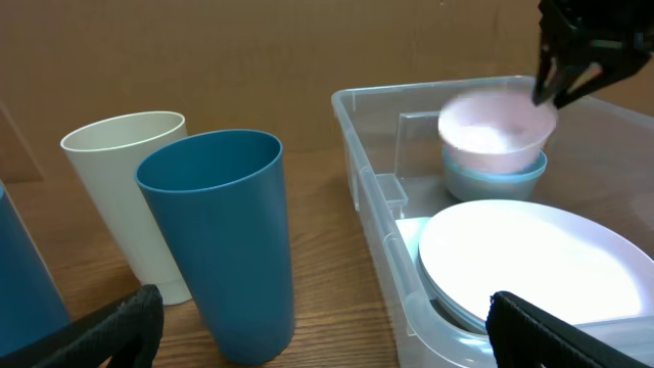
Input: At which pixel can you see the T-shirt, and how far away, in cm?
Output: no T-shirt in this image
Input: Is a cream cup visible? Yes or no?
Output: yes
